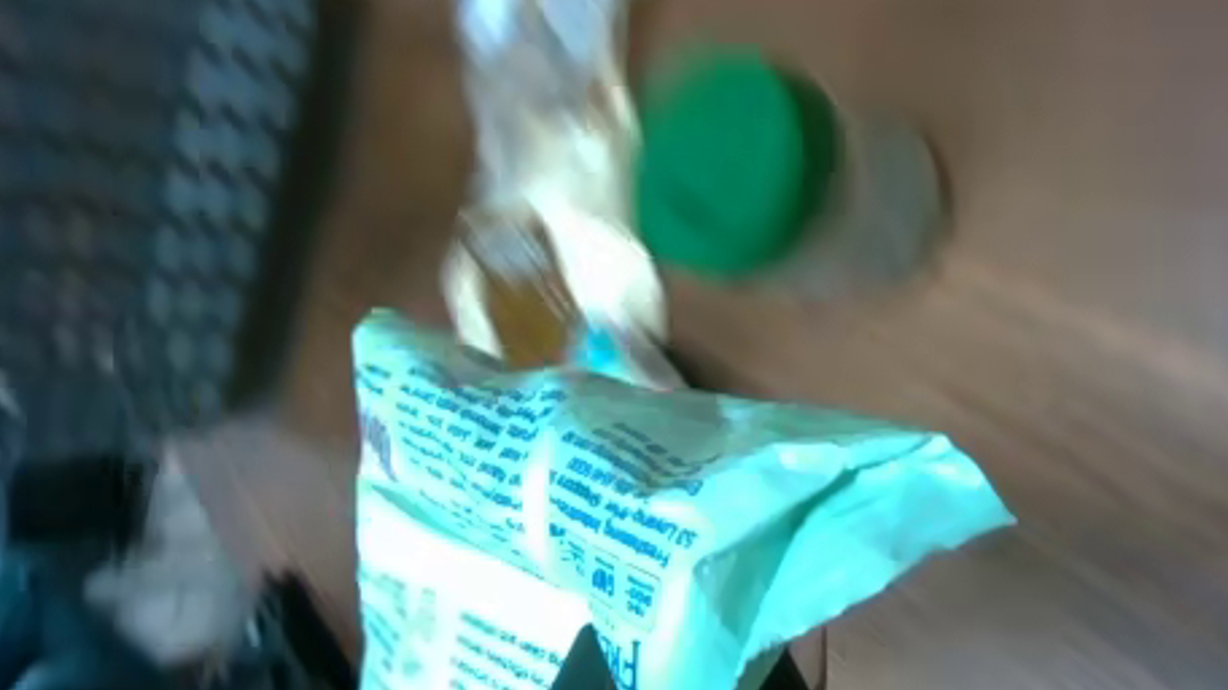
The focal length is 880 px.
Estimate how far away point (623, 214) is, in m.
0.368
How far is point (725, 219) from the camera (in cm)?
23.1
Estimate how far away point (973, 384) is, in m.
0.269
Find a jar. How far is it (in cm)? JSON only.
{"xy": [785, 184], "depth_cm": 22.2}
